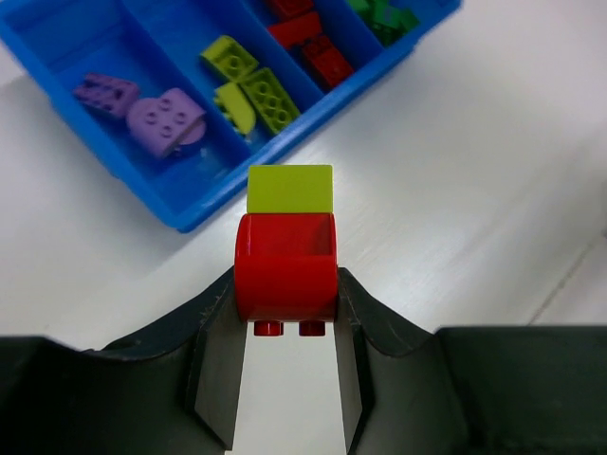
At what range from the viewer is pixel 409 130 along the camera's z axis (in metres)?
0.412

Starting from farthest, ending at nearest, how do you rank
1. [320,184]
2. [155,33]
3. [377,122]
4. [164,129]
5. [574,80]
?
[574,80] → [377,122] → [155,33] → [164,129] → [320,184]

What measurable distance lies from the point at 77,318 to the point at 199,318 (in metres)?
0.280

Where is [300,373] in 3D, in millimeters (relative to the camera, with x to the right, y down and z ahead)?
(-7, 138, 350)

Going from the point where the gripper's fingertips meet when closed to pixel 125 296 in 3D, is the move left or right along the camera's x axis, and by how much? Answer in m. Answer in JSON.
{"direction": "left", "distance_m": 0.151}

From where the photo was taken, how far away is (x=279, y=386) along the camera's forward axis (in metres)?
0.344

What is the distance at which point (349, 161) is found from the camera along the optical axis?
1.279 ft

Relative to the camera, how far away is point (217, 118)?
32.0cm

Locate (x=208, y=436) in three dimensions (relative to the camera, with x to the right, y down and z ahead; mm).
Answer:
(-22, 47, 83)

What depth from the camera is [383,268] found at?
1.261ft

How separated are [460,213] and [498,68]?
0.644 ft

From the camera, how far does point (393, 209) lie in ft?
1.297

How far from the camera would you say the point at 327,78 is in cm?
37.6

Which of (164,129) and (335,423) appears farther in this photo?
(335,423)

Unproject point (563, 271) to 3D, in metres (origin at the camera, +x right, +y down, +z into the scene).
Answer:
(0.307, 0.052, 0.441)

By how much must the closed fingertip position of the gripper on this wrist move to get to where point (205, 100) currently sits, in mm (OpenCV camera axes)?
(-79, -126, 163)

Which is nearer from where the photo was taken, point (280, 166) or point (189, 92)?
point (280, 166)

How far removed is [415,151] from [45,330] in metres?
0.392

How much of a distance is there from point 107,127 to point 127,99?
0.125ft

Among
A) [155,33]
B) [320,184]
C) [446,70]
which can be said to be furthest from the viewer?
[446,70]

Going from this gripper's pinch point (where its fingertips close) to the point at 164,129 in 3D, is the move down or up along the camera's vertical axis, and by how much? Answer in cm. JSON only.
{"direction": "up", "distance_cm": 9.9}

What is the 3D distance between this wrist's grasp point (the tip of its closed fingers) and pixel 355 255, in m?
0.236

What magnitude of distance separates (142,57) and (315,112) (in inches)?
6.91

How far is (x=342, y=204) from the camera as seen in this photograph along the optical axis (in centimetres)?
38.2

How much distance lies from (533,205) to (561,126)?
117mm

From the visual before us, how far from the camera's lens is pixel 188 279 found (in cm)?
33.6

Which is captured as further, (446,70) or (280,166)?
(446,70)
